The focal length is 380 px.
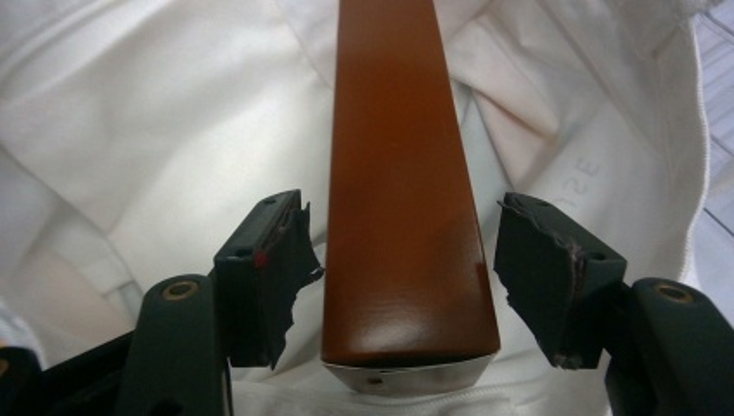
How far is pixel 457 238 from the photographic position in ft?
0.379

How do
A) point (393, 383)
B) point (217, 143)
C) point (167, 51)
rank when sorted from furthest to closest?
point (217, 143) → point (167, 51) → point (393, 383)

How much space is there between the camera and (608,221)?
0.495ft

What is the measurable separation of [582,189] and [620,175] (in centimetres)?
1.6

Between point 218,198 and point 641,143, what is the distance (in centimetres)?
20.5

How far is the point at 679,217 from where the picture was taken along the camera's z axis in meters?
0.128

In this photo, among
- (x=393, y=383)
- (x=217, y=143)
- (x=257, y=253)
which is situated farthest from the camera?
(x=217, y=143)

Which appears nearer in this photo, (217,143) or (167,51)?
(167,51)

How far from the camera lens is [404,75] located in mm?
158

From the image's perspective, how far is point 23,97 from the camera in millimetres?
158

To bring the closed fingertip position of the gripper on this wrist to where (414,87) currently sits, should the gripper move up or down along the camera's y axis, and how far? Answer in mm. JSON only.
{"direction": "up", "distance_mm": 57}

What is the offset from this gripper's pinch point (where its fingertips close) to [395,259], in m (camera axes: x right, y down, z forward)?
(-0.001, 0.008, 0.001)

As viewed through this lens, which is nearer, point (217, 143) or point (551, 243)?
point (551, 243)

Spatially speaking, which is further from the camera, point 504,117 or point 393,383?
point 504,117

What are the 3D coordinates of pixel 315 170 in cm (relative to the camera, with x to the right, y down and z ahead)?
(-2.9, -2.2, 21.6)

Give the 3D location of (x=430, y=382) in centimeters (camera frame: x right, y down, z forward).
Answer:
(2.0, 5.4, 11.7)

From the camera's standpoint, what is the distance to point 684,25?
0.384 ft

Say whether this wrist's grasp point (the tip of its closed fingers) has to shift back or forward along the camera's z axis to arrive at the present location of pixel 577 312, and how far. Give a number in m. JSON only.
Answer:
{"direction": "back", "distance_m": 0.040}

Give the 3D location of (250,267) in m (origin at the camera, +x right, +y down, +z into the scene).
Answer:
(-0.022, 0.011, 0.072)

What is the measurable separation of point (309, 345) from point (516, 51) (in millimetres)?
195

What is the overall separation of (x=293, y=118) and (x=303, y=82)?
0.079ft

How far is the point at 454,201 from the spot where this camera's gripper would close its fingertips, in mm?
23

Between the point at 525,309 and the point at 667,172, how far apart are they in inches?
3.96

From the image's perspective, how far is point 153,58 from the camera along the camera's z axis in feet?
0.612

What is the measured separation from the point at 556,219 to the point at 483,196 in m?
0.121

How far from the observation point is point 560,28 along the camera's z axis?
0.188 meters

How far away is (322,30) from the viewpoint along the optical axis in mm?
231
